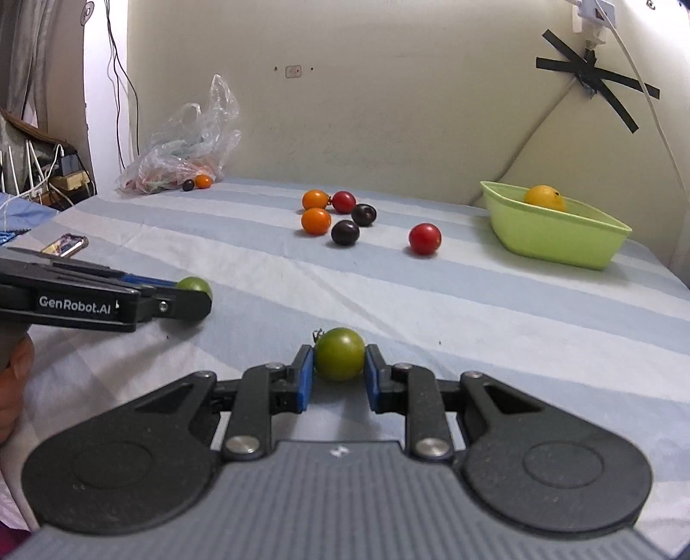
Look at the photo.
<question>What's the z-distance of the point at (280, 252) from the camera? Reply in plain English.</question>
<answer>That's 29.3 cm.</answer>
<question>What's the camera's distance to the point at (129, 190)? Reply in plain English.</question>
<answer>Looks like 56.0 cm.</answer>
<question>Length of the straight line joining the point at (286, 286) and the point at (433, 342)? Reply in plain English.</question>
<answer>11.7 cm</answer>
<question>How far into the scene is the point at (248, 150), counting from the camera? Reply in plain English.</question>
<answer>The camera is 61.4 cm from the point at (248, 150).</answer>
<question>What distance separates the point at (412, 264) from the camera? Reply in plain English.</question>
<answer>Around 27.1 cm.</answer>
